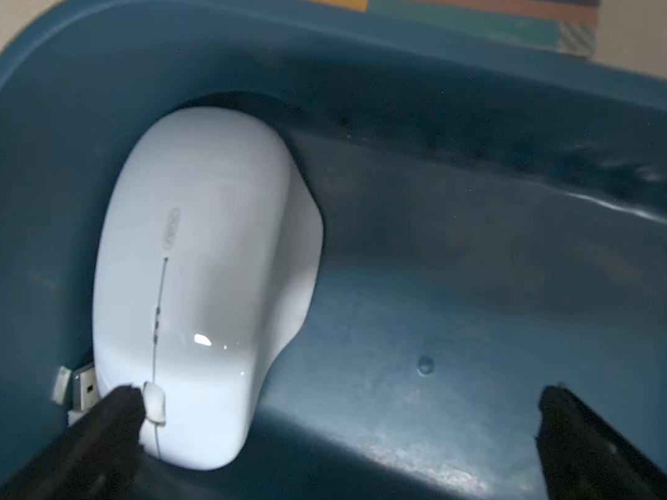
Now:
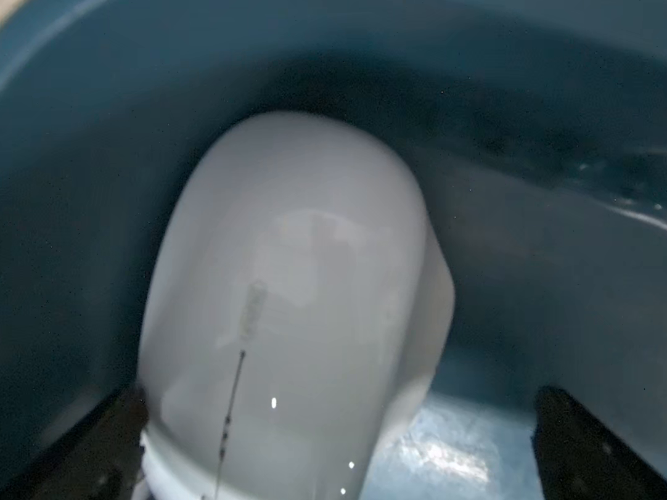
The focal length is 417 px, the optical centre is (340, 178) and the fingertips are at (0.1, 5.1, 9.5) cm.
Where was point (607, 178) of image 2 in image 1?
[418, 138]
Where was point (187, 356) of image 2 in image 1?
[128, 270]
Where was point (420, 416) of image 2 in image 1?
[309, 318]
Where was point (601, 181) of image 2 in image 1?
[415, 140]
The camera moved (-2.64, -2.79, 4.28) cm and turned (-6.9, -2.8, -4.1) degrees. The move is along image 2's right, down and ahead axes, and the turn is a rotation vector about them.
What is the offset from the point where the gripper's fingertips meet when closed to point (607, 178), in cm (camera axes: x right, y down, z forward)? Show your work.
Match in image 1: (418, 138)
Lens distortion: small
With the camera's turn undone = (418, 138) rotated by (6.9, 2.8, 4.1) degrees = (446, 92)
Shift in x = 446 - 607 = -161 px
Pixels from centre = 446 - 340 = 106 px
Depth = (focal length · move right - pixels from centre · move ahead) / shift = (417 · (-2.64) - 106 · 4.28) / (-161) = (-1100.88 - 453.68) / (-161) = -1554.56 / (-161) = 9.7 cm
Right of the camera = (x - centre x) · depth / focal length = (607 - 340) · 9.7 / 417 = 6.2 cm
Down from the camera = (y - centre y) · depth / focal length = (178 - 178) · 9.7 / 417 = 0.0 cm
Offset = (right, down, depth) - fingertips = (6.2, 0.0, 9.7) - (0.1, 5.1, 9.5) = (6.1, -5.1, 0.2) cm
Would the fingertips close on that exact spot? no
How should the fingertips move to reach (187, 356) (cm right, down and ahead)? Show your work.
Match in image 1: (128, 270)
Lens distortion: small
With the camera's turn undone = (128, 270) rotated by (6.9, 2.8, 4.1) degrees = (152, 203)
Shift in y = 203 - 356 = -153 px
Pixels from centre = 203 - 178 = 25 px
Depth = (focal length · move down - pixels from centre · move ahead) / shift = (417 · (-2.79) - 25 · 4.28) / (-153) = (-1163.43 - 107) / (-153) = -1270.43 / (-153) = 8.3 cm
Right of the camera ≈ -3.0 cm
Down from the camera ≈ 3.3 cm
Offset = (right, down, depth) - fingertips = (-3.0, 3.3, 8.3) - (0.1, 5.1, 9.5) = (-3.1, -1.8, -1.2) cm
Would the fingertips close on that exact spot? no
